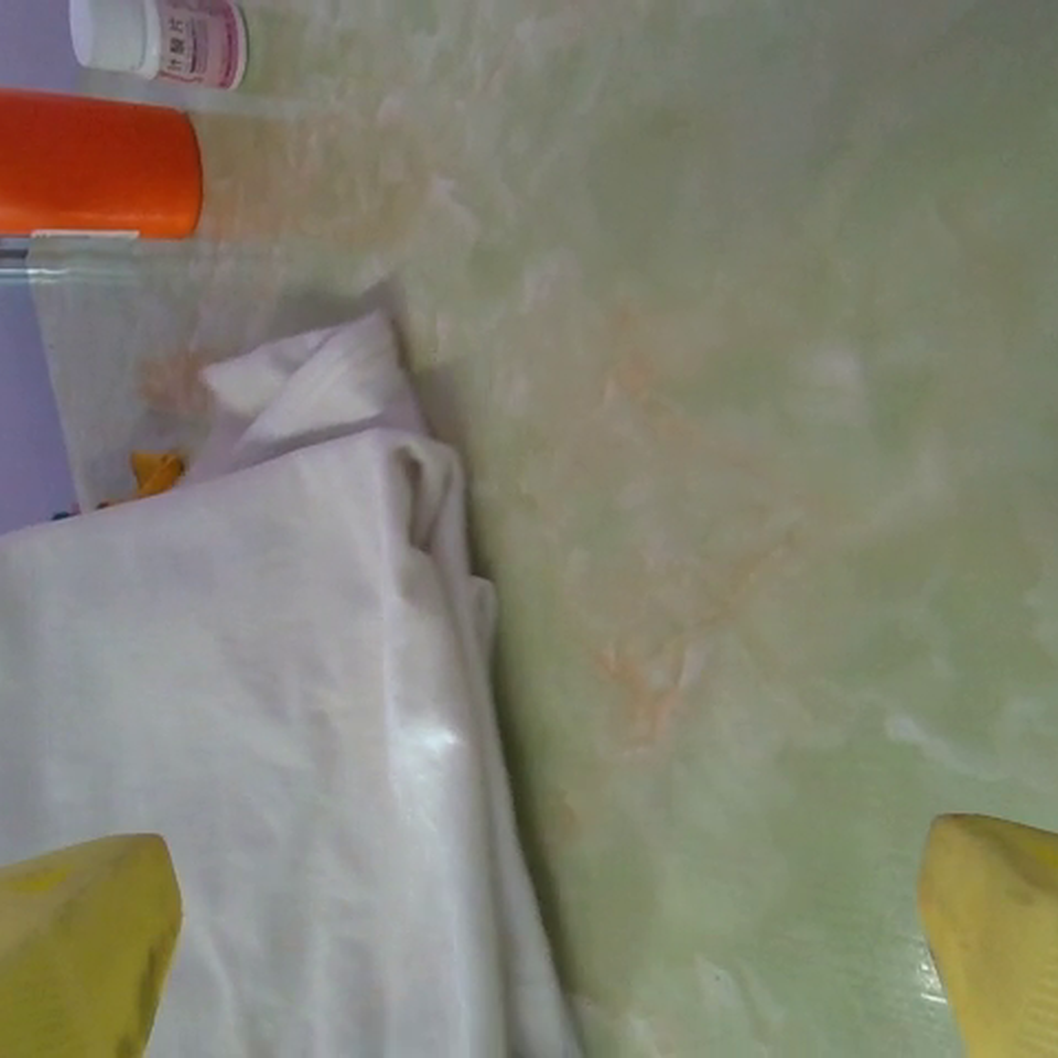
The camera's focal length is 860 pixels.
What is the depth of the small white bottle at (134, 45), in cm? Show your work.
Real span: about 5.5 cm
Edge pixels: (73, 45), (247, 45)
Span in pixels = 247 - 73 = 174 px
Depth = focal length * real span / span in pixels = 860 * 5.5 / 174 = 27.2 cm
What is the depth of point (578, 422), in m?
0.20
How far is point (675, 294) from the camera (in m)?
0.17
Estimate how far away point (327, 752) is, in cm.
25.5
